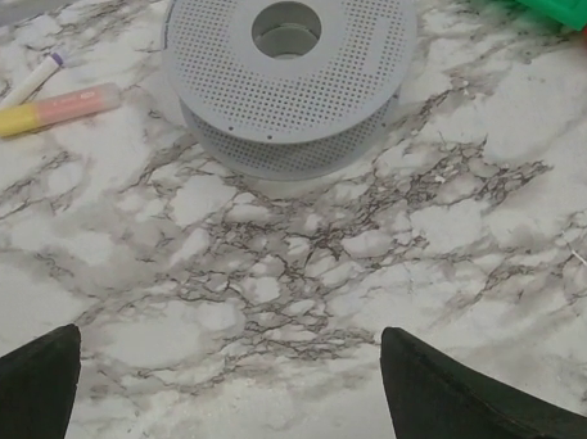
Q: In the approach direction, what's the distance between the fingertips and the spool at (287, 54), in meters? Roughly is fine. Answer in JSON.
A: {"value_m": 0.32}
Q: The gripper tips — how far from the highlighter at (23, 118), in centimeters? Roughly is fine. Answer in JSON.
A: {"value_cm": 40}
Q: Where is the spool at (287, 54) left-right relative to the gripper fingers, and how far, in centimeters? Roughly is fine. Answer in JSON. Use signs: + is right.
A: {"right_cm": 4}
